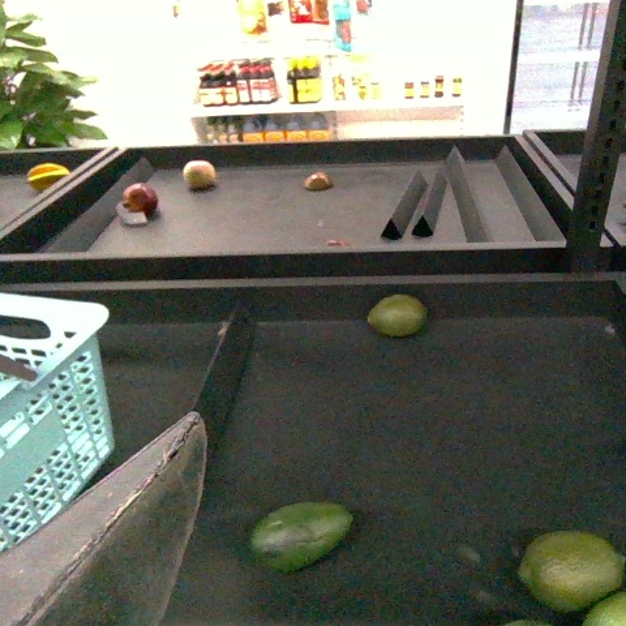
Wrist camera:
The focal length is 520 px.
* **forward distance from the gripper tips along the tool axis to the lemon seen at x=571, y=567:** 20cm
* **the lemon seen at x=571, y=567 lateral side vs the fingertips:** right
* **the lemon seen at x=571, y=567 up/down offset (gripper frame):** 33cm down
